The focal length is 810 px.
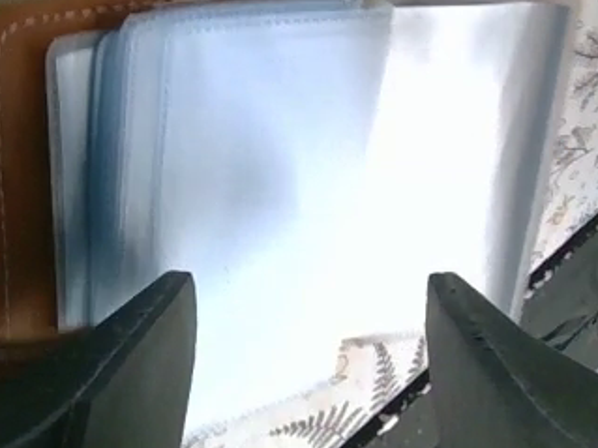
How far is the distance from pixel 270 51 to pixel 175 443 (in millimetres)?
68

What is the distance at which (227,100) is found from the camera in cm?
14.2

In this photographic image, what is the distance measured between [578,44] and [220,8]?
0.553ft

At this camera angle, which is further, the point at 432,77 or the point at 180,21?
the point at 432,77

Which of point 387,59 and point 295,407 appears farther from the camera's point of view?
point 295,407

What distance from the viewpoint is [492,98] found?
191 millimetres

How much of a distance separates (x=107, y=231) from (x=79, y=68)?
2.9 centimetres

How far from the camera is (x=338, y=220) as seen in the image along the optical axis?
6.93 inches

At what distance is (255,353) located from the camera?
0.601 ft

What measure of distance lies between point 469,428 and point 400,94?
8.8 centimetres

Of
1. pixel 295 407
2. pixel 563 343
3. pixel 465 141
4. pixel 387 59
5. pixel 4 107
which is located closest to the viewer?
pixel 4 107

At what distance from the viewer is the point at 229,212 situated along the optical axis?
157 mm

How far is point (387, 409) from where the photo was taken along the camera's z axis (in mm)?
279

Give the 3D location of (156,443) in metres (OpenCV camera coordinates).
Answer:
(-0.020, 0.030, 0.114)

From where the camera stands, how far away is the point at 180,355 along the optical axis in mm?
134

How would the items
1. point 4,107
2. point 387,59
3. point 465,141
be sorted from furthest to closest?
point 465,141 > point 387,59 > point 4,107

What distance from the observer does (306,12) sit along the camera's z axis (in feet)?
0.477

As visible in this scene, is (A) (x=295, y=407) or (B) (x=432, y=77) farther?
(A) (x=295, y=407)

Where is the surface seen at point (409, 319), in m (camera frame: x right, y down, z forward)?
(0.030, 0.026, 0.221)

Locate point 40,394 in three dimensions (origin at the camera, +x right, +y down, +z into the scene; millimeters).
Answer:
(-28, 18, 88)

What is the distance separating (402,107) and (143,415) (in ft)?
0.320

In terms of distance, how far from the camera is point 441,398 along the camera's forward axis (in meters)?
0.131

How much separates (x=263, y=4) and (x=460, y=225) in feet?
0.291
